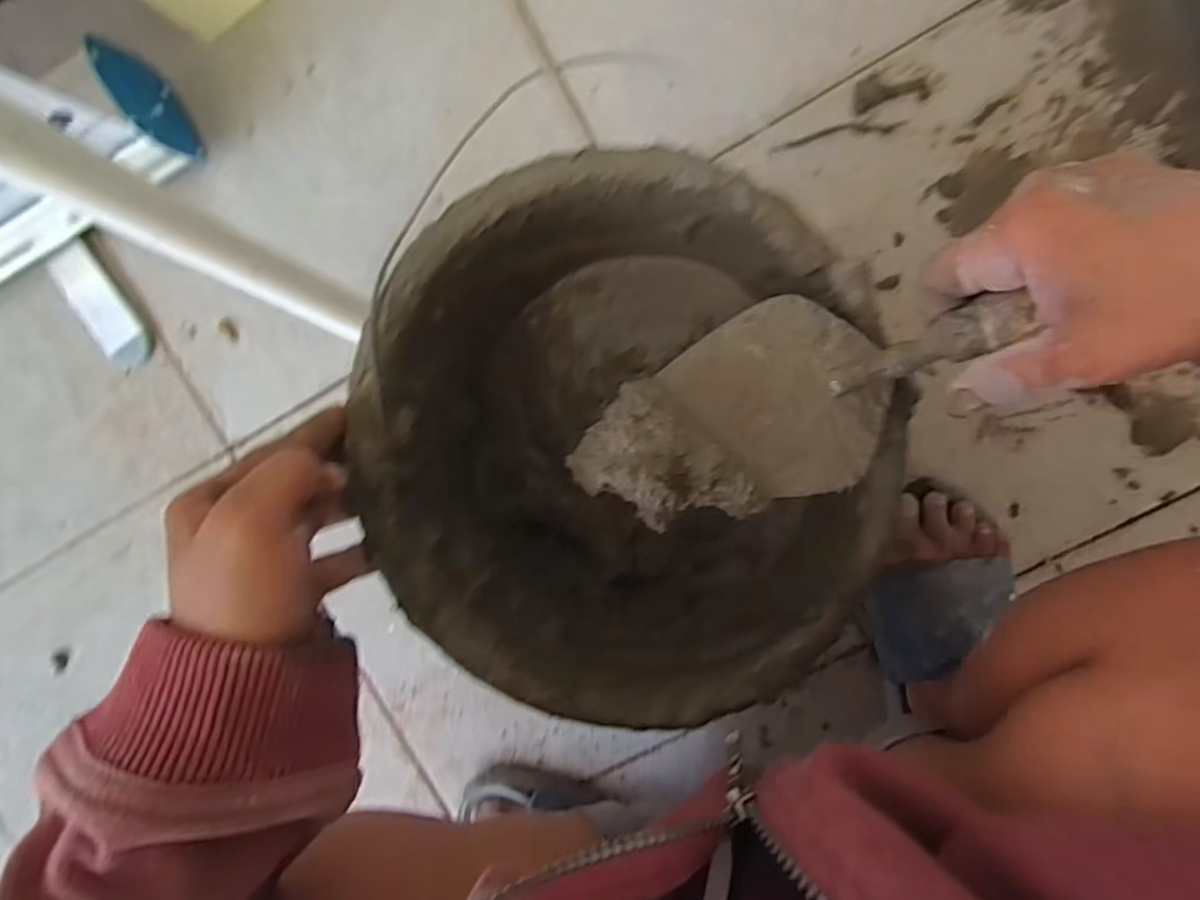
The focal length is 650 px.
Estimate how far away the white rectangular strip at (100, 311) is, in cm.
54.1
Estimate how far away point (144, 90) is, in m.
0.475
